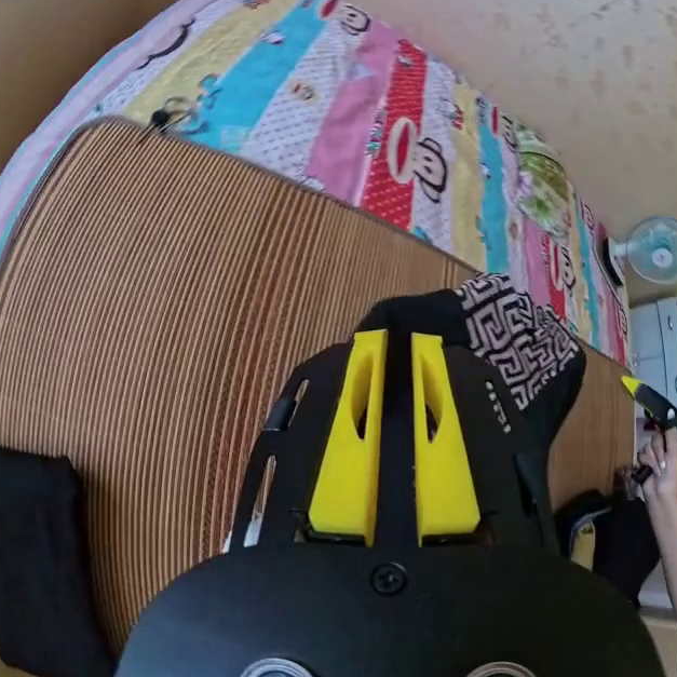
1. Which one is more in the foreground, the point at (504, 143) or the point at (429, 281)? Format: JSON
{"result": "point at (429, 281)"}
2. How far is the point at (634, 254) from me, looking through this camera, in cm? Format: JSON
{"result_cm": 97.9}
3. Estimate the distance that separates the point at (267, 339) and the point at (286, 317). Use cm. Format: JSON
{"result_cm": 4.1}
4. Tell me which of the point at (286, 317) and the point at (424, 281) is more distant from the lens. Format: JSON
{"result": "point at (424, 281)"}
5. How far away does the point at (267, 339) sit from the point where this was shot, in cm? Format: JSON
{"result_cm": 40.7}
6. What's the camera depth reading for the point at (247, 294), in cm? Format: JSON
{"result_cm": 40.8}
